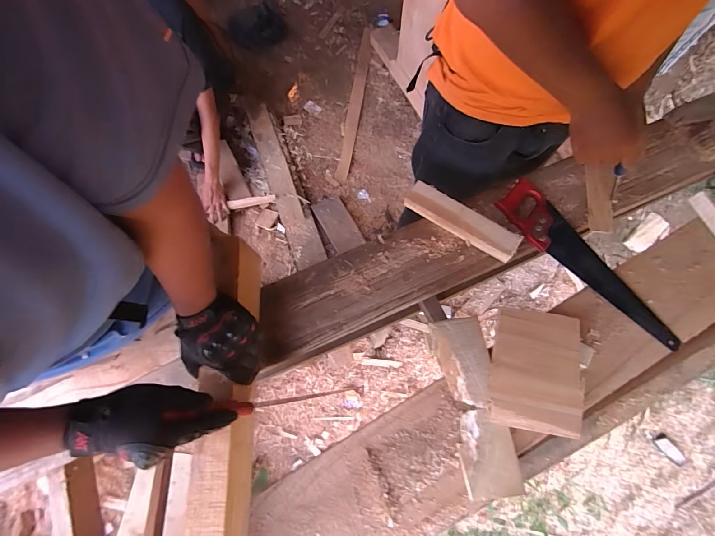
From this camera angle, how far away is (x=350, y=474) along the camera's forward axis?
596 millimetres

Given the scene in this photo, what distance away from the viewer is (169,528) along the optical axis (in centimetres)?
116.7

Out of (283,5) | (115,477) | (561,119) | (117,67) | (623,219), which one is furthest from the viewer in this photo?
(283,5)

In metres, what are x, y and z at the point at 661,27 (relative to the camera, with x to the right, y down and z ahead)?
(0.397, -0.315, 0.457)

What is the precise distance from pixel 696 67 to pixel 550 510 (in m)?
2.068

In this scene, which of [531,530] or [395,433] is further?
[531,530]

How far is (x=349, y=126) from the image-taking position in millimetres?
1539

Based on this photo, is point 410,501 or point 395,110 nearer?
point 410,501

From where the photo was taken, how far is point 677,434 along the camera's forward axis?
1.583m

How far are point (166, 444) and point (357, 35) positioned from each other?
1.770m

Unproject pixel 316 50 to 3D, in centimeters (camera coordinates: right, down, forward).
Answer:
(-19.1, -100.9, 161.9)

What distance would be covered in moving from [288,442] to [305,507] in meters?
0.846

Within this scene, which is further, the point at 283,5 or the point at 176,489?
the point at 283,5

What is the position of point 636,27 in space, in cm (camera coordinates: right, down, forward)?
(35.8, -30.9, 44.9)

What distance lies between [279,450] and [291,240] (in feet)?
2.696

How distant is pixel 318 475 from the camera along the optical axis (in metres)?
0.599

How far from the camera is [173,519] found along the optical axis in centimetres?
118.4

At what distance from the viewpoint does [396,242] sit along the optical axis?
0.720m

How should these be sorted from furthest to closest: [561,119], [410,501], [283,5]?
[283,5] > [561,119] > [410,501]

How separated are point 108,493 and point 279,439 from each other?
57.8 centimetres

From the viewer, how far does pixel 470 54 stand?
0.584m

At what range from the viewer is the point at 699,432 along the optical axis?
1.583m

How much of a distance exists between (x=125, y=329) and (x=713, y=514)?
242.1 cm
